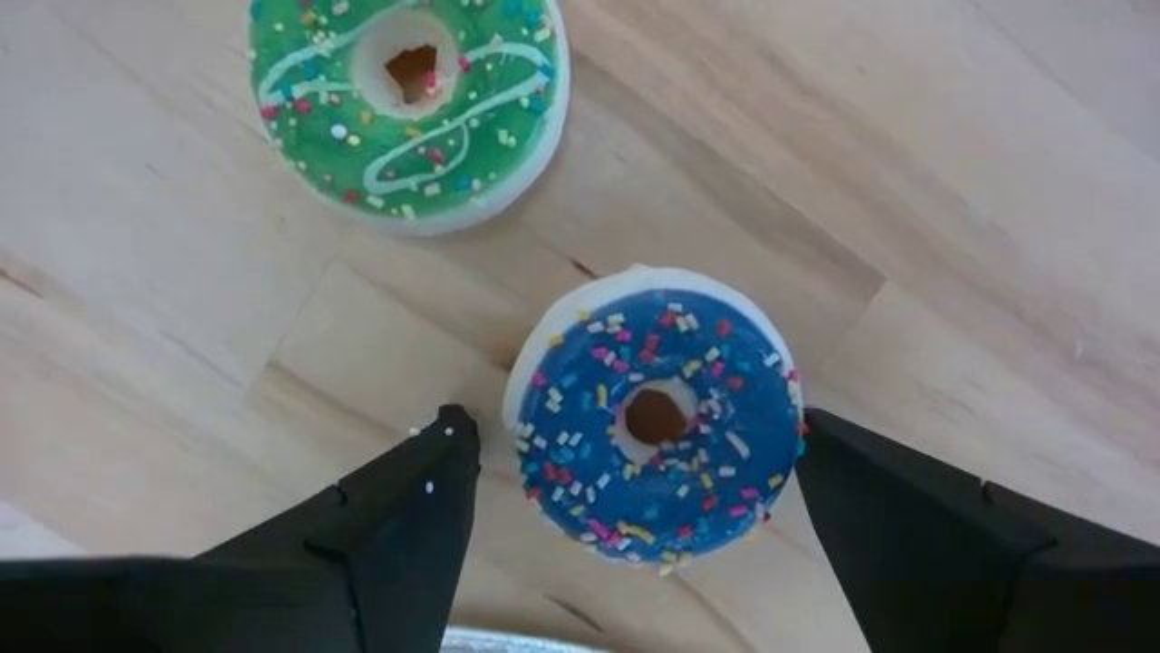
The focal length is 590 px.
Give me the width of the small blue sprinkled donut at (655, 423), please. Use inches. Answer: ~1.8 in.
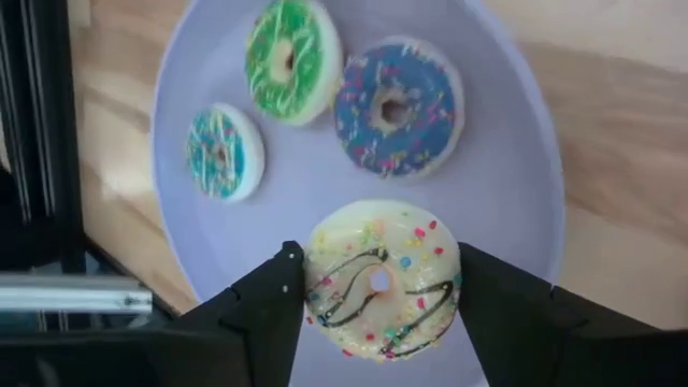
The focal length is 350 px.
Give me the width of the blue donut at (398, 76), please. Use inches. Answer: ~1.8 in.
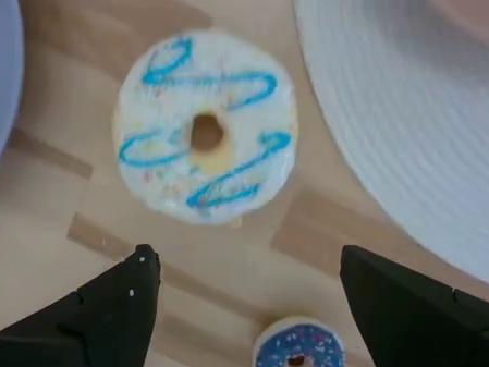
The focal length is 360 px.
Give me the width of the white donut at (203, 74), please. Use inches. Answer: ~3.1 in.
